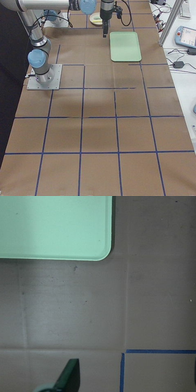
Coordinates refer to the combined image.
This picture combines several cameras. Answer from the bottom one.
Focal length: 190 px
range to the pale green rectangular tray at (x=48, y=224) from gripper tips: 37.1 cm
